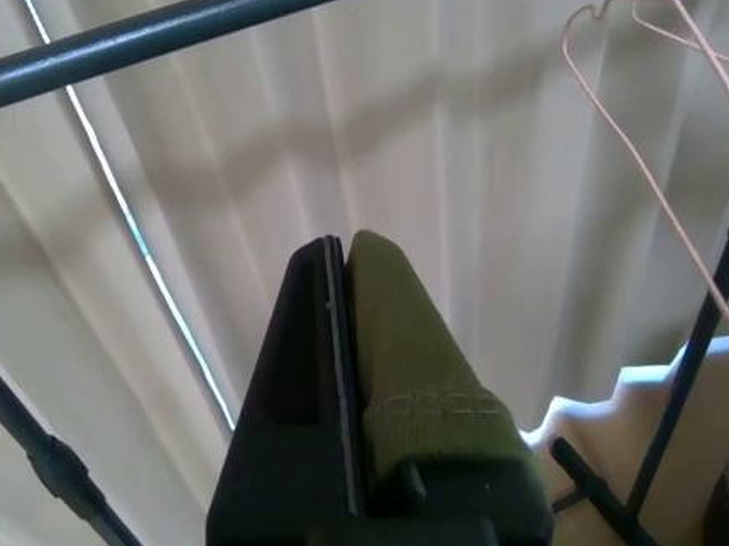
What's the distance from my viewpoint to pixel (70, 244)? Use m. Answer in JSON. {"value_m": 0.588}
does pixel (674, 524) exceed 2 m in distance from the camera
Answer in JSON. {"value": false}
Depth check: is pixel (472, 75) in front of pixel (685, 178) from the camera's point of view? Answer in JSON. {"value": true}
